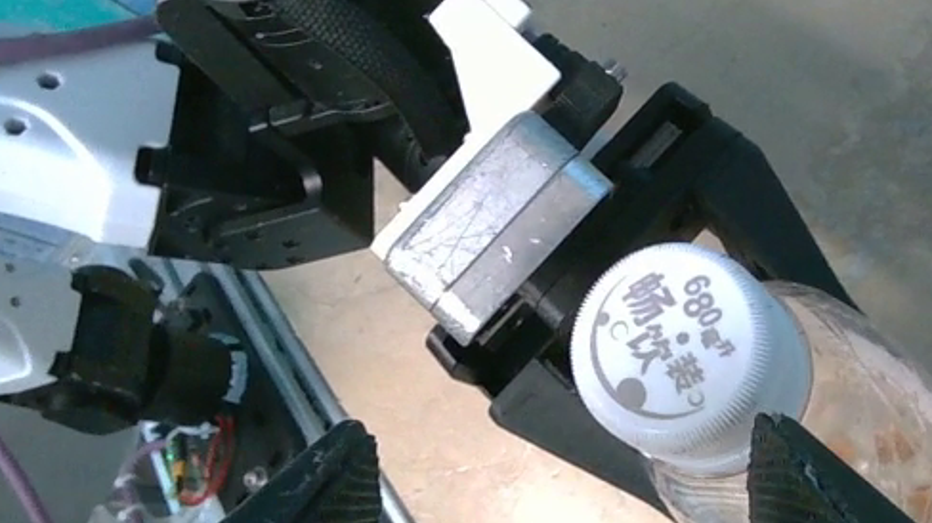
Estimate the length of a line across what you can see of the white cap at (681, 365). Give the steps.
Real size ≈ 2.9 cm
Endpoints: (614, 433), (762, 285)
Apparent size = √((762 − 614)² + (433 − 285)²) = 209 px
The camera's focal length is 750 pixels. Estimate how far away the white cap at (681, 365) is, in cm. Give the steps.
Depth = focal length × real size ÷ apparent size = 750 × 2.9 ÷ 209 = 10.4 cm
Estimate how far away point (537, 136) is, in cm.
14.3
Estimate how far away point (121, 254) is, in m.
0.67
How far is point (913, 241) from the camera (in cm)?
33.8
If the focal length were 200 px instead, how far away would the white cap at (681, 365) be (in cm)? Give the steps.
Depth = focal length × real size ÷ apparent size = 200 × 2.9 ÷ 209 = 2.8 cm
